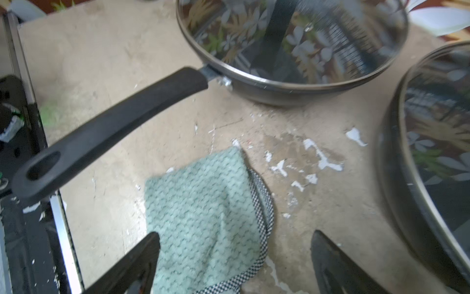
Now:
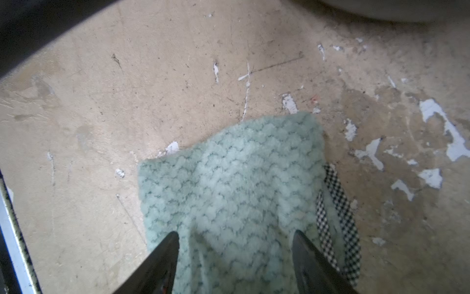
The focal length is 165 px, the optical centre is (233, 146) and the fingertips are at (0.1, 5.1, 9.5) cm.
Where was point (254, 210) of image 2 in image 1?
[211, 197]
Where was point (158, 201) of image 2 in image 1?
[155, 200]
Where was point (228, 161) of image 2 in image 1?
[198, 176]
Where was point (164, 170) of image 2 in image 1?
[160, 182]
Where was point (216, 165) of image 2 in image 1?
[192, 178]
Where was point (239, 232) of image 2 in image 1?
[204, 208]
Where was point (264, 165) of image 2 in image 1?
[215, 174]
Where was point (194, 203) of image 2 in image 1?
[176, 200]
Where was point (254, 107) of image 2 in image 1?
[217, 147]
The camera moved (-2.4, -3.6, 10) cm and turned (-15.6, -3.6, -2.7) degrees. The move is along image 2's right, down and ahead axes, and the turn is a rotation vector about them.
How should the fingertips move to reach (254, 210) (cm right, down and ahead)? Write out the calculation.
Match in image 1: (211, 197)
Lens distortion: small
With the camera's turn undone = (211, 197) rotated by (15.6, 3.6, 2.7) degrees = (221, 150)
Shift in y = 150 - 210 = -60 px
Pixels from centre = 150 - 146 = 4 px
Depth = (focal length · move down - pixels from centre · move ahead) / shift = (165 · (-3.6) - 4 · 10) / (-60) = (-594 - 40) / (-60) = -634 / (-60) = 10.6 cm
Right of the camera ≈ 1.4 cm
Down from the camera ≈ 3.8 cm
Offset = (right, down, depth) - fingertips = (1.4, 3.8, 10.6) - (0.1, 5.1, 9.5) = (1.3, -1.3, 1.1) cm
Would closing now pinch that exact spot? no
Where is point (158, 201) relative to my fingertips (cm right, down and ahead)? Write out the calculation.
Match in image 1: (155, 200)
Lens distortion: small
With the camera's turn undone = (155, 200) rotated by (15.6, 3.6, 2.7) degrees = (169, 149)
Shift in y = 149 - 201 = -52 px
Pixels from centre = 149 - 146 = 3 px
Depth = (focal length · move down - pixels from centre · move ahead) / shift = (165 · (-3.6) - 3 · 10) / (-52) = (-594 - 30) / (-52) = -624 / (-52) = 12.0 cm
Right of the camera ≈ -5.5 cm
Down from the camera ≈ 3.7 cm
Offset = (right, down, depth) - fingertips = (-5.5, 3.7, 12.0) - (0.1, 5.1, 9.5) = (-5.6, -1.4, 2.5) cm
Would closing now pinch that exact spot? no
